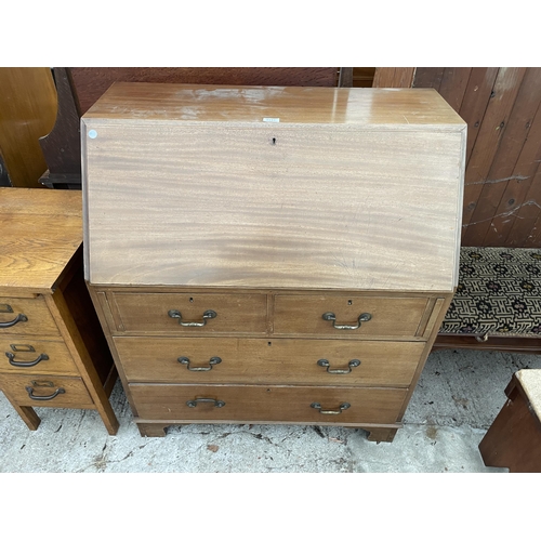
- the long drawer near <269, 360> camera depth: 150.2 centimeters
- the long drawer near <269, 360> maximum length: 81.1 centimeters
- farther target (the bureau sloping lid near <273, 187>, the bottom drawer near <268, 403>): the bottom drawer
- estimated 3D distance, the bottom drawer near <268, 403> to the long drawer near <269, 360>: 20.0 centimeters
